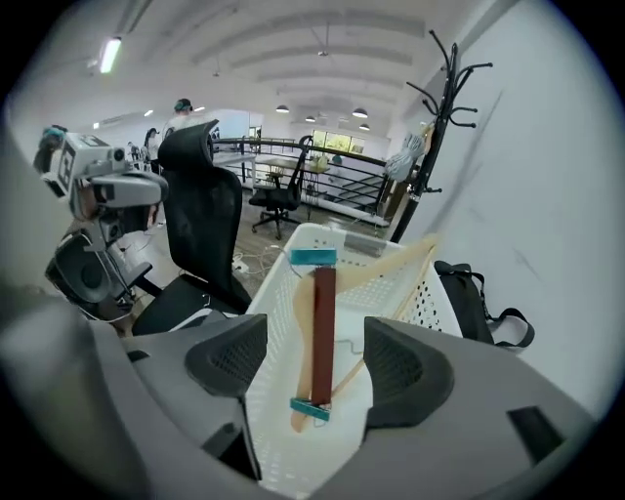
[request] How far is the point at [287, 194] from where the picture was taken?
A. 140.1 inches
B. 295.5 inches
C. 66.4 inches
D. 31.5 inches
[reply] C.
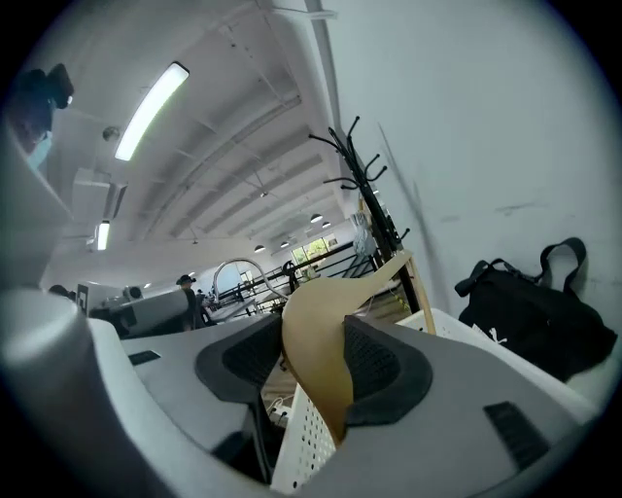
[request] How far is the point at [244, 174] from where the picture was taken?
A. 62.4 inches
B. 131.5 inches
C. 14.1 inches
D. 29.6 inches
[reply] B.
